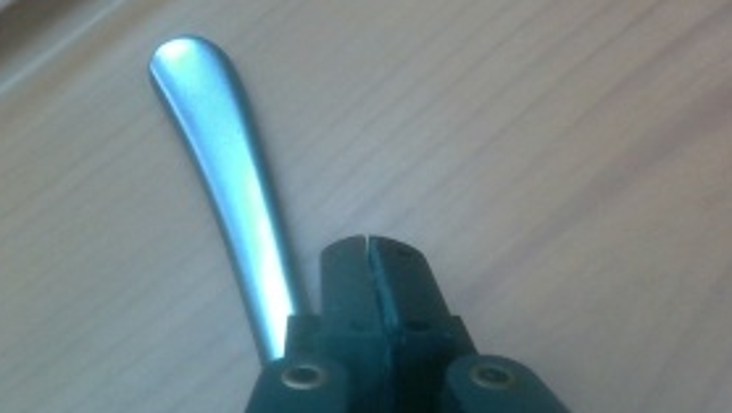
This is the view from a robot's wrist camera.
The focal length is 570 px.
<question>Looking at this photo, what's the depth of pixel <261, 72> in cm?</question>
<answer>13.6 cm</answer>
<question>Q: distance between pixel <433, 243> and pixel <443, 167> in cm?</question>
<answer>1.8 cm</answer>
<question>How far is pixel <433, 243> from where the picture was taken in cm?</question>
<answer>12.1 cm</answer>
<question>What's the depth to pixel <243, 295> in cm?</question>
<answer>11.3 cm</answer>
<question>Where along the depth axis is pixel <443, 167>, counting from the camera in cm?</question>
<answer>12.8 cm</answer>
